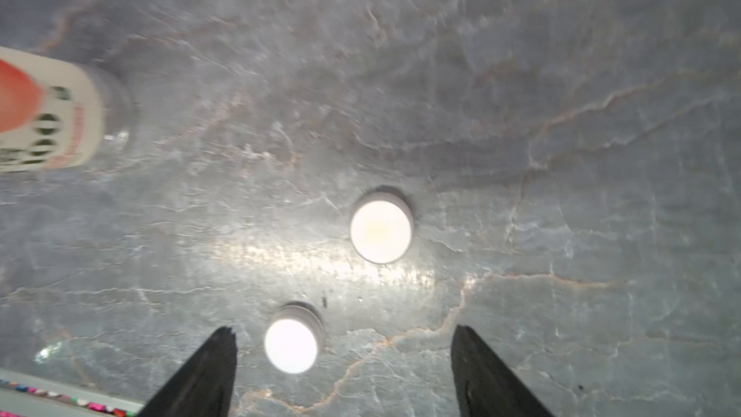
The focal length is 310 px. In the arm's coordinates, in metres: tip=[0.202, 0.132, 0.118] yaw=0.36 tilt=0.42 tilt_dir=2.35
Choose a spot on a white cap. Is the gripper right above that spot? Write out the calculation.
White cap: at (383, 216)
Going straight down, the gripper lands at: (370, 247)
Error right in the picture ≈ 0.007 m
Error up in the picture ≈ 0.019 m
Picture right, in the arm's axes = (cos(yaw), sin(yaw)) = (cos(0.36), sin(0.36)) = (0.936, 0.352)
Picture up, in the arm's axes = (-sin(yaw), cos(yaw)) = (-0.352, 0.936)
Move = error right · picture right + error up · picture up = 0.007 · (0.936, 0.352) + 0.019 · (-0.352, 0.936) = (0.000, 0.020) m
New position = tip + move = (0.202, 0.132) + (0.000, 0.020) = (0.202, 0.152) m
Distance to move = √(0.000² + 0.020²) = 0.02000 m
Lined up (within 0.02 m)? 0.02000 ≥ 0.02, so no
